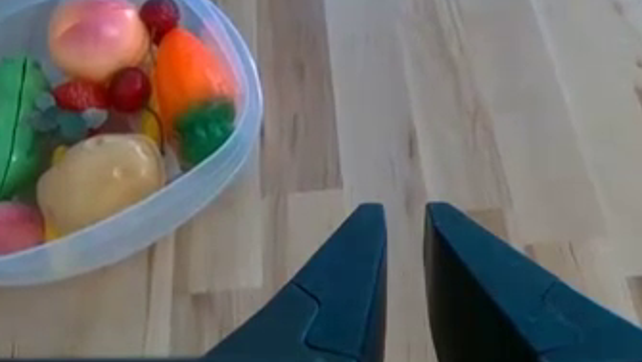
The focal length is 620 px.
What's the range from the camera to the surface at 69,205 in centimeters?
=> about 28.8 centimeters
depth of the surface at 200,60
Report lengths in centimeters.
=> about 33.1 centimeters
How far off is the tub @ 71,112 from whoever took this picture in centimeters?
=> about 32.0 centimeters
Under 20 centimeters from the camera, the surface at 633,121?
=> no
How far is the surface at 45,271 from me, looking through this camera in centimeters?
=> about 27.8 centimeters
the depth at the surface at 418,73 in centimeters?
=> about 36.8 centimeters
Guess how far the surface at 156,251 is from the lens. Report lengths in centimeters.
=> about 31.9 centimeters
